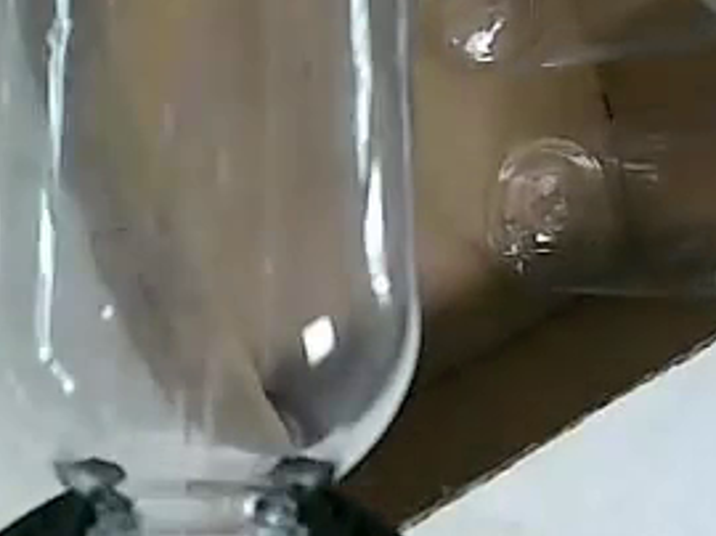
**Question:** Report the depth value at the spot at (494,420).
**Answer:** 0.284m

**Question:** What depth would a depth sensor at the camera report for the spot at (597,295)?
**Answer:** 0.329m

**Question:** Depth reading at the spot at (457,489)?
**Answer:** 0.260m

**Question:** What's the straight distance from the spot at (446,221) over to the spot at (701,112)?
**Answer:** 0.066m

**Question:** what is distance of the spot at (446,221) to the camera
**Answer:** 0.307m

**Question:** How far off is the spot at (428,508) from whoever took this picture?
**Answer:** 0.256m

